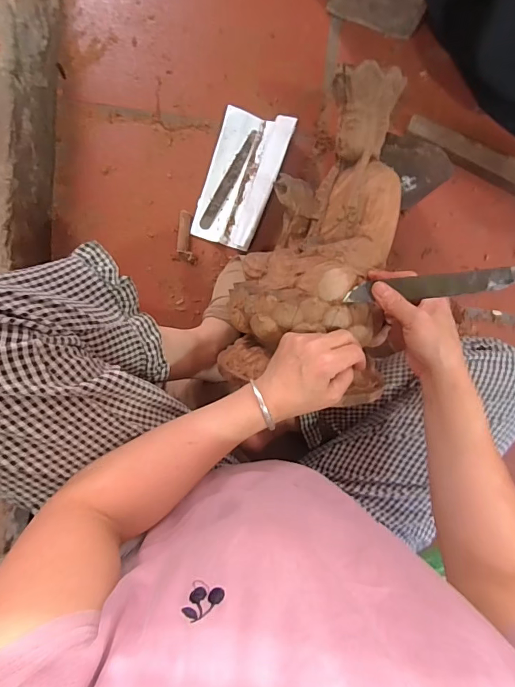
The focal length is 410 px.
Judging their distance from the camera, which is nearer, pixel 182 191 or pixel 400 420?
pixel 400 420

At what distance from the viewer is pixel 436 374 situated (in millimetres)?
422

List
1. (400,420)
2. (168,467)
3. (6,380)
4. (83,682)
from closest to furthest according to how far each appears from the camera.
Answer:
1. (83,682)
2. (6,380)
3. (168,467)
4. (400,420)

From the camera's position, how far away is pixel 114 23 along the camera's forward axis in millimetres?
664

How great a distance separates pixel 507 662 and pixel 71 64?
88.0 cm

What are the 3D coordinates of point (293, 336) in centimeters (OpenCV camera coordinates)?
(3.8, -0.7, 43.3)

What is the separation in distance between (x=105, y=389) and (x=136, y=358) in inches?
3.72

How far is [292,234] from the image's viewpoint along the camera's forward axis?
56.3 cm

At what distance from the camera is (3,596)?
0.241 metres

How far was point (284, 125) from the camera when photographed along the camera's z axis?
63.4 cm

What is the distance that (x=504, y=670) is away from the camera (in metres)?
0.228

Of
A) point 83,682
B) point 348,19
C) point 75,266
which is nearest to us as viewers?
point 83,682

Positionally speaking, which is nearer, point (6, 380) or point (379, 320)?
point (6, 380)

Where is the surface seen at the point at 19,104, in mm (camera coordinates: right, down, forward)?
(-338, -340, 589)

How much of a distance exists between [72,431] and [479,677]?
329 mm

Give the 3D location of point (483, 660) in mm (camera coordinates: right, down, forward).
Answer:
(126, 177, 231)

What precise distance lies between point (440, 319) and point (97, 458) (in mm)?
362

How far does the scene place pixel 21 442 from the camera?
338mm

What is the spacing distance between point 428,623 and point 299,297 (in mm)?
318

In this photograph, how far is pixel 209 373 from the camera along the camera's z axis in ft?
1.984

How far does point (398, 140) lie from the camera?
21.46 inches

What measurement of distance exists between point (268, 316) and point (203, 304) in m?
0.240

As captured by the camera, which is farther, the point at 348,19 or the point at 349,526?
the point at 348,19
